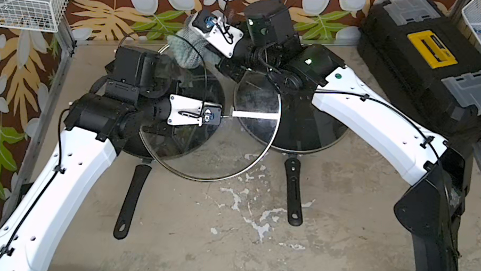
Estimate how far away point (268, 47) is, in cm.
60.9
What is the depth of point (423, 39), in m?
1.011
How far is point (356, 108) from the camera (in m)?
0.538
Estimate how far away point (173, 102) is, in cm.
67.4
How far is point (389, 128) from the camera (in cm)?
52.1
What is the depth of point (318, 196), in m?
0.922
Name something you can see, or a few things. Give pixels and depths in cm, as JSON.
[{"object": "black toolbox yellow latch", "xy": [427, 61], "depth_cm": 95.0}]
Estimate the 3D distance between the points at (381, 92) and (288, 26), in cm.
62.8
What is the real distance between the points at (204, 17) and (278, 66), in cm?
14.9
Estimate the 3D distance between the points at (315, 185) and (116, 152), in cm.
56.5
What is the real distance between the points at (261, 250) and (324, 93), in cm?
45.8
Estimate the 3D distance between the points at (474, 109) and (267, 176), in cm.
48.7
